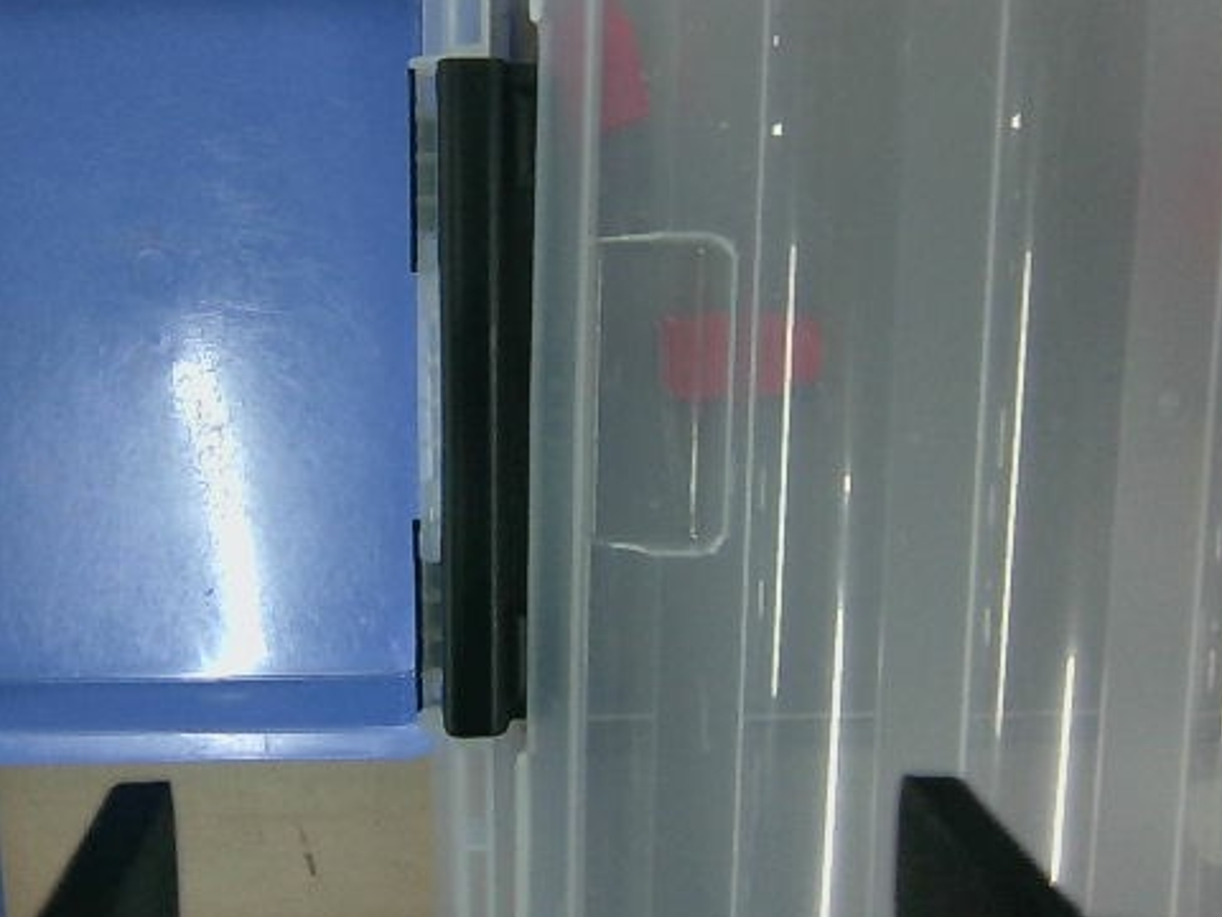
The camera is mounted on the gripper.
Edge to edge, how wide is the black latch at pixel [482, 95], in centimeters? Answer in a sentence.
The physical width of the black latch at pixel [482, 95] comes out to 2.3cm.
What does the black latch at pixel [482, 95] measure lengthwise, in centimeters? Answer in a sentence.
The actual length of the black latch at pixel [482, 95] is close to 17.7cm.
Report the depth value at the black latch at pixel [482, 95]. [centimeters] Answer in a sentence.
From the viewpoint of this photo, the black latch at pixel [482, 95] is 30.0cm away.
